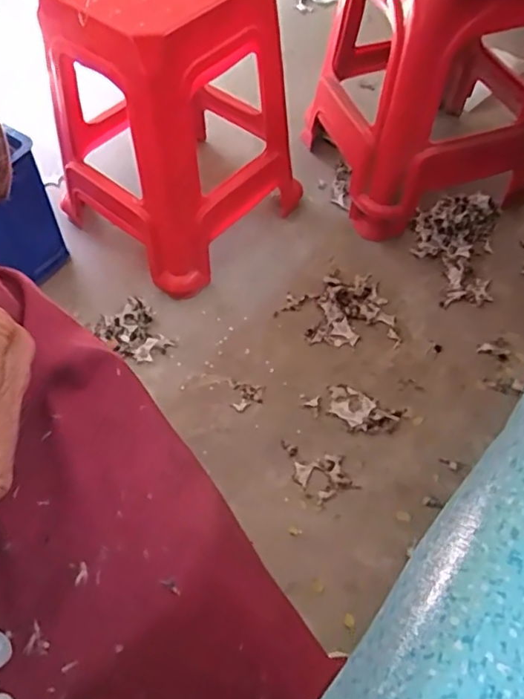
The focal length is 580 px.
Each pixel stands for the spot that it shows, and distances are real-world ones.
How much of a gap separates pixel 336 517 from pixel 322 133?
0.85 meters

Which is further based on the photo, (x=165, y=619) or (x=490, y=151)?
(x=490, y=151)

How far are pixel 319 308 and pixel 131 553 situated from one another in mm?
877

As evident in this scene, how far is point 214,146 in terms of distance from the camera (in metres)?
1.39

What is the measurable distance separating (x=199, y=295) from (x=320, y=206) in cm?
35.5

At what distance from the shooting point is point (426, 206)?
1236 mm

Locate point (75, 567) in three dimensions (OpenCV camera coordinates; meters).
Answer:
(-0.088, 0.102, 0.275)

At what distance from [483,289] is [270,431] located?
51.1cm

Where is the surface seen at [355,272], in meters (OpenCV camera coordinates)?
(0.182, -0.155, 1.159)

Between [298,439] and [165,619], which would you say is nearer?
[165,619]

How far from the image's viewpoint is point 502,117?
4.674 ft

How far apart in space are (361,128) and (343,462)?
0.64m

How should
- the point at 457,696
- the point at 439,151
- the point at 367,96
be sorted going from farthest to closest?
1. the point at 367,96
2. the point at 439,151
3. the point at 457,696

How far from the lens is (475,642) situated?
14.3 centimetres

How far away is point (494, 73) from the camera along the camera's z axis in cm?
133.1

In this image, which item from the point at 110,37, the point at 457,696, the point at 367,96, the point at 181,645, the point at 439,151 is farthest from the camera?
the point at 367,96

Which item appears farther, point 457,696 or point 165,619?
point 165,619

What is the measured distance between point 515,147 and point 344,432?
0.65m

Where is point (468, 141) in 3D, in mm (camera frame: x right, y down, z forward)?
(381, -388, 1090)

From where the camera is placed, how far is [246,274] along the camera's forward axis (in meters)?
1.18

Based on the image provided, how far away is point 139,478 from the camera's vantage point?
303 mm

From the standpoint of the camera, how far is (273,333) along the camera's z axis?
3.598 ft

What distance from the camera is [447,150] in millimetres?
1098
